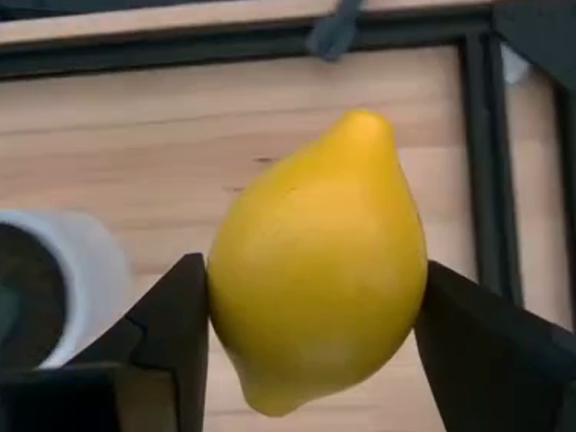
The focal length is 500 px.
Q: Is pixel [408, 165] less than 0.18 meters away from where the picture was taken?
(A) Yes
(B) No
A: (B) No
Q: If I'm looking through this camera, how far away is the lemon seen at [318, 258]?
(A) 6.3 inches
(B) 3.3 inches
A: (B) 3.3 inches
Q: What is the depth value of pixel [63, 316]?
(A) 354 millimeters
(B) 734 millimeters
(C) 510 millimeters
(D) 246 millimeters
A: (D) 246 millimeters
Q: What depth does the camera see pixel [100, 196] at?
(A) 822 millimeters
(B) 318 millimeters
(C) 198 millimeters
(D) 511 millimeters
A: (B) 318 millimeters
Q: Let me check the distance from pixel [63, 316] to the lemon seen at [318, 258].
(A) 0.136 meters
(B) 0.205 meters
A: (B) 0.205 meters
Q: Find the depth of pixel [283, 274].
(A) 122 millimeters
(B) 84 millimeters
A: (B) 84 millimeters
